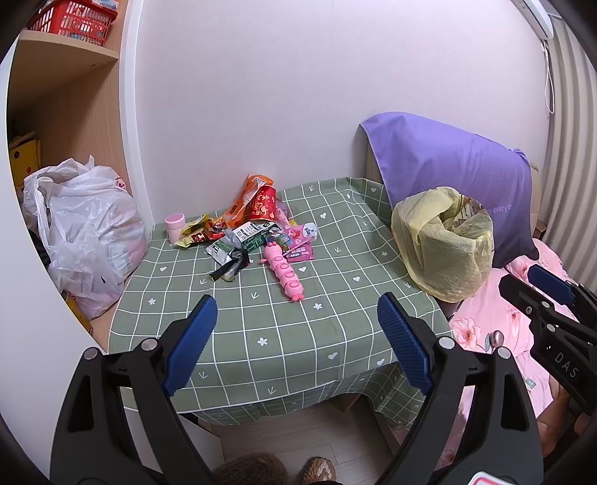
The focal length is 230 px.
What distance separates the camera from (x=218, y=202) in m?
0.59

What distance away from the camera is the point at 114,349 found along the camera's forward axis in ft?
0.81

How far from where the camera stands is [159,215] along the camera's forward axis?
1.844 ft

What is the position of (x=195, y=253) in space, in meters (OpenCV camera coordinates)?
(-0.227, 0.033, 0.484)

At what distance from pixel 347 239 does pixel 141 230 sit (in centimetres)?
47.7

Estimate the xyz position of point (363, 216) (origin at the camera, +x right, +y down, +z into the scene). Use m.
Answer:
(0.172, -0.059, 0.564)

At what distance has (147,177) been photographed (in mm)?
497

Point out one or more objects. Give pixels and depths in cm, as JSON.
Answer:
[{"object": "counter", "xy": [261, 336], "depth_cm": 31.6}, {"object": "small pink cup", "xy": [175, 224], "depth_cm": 48.3}, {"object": "pink caterpillar toy", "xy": [284, 271], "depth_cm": 41.3}, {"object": "yellow-lined bin", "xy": [444, 243], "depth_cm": 34.7}]

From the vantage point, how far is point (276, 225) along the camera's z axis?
0.51 metres

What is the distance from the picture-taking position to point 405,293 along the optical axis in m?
0.39

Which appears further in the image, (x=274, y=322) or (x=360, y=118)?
(x=360, y=118)

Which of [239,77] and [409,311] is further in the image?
[239,77]

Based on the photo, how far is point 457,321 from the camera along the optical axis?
468 mm

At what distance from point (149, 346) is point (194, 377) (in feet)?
0.92

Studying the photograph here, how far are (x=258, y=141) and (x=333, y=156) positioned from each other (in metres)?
0.21

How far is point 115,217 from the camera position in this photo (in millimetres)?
338

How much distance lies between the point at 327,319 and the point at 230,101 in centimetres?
51.5

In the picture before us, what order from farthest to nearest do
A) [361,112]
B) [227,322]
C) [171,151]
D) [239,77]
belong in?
[361,112] → [171,151] → [239,77] → [227,322]
